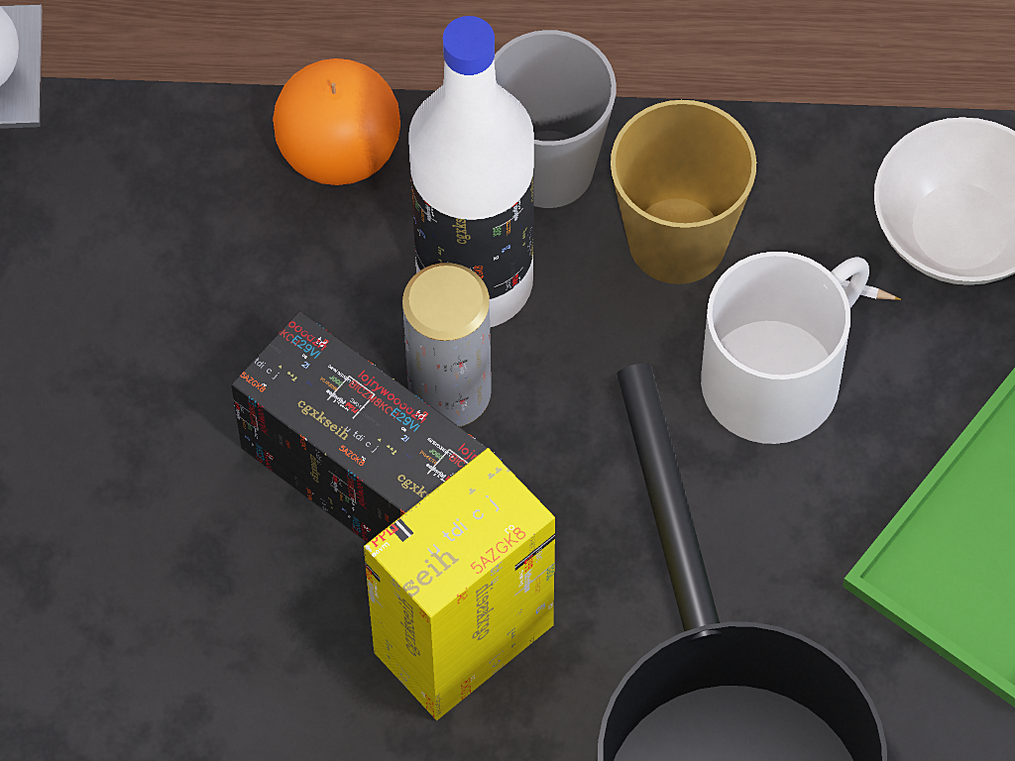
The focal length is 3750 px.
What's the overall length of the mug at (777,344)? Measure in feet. About 0.4 feet
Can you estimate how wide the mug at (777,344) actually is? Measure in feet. About 0.3 feet
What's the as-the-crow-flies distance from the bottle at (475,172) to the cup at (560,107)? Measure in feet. About 0.7 feet
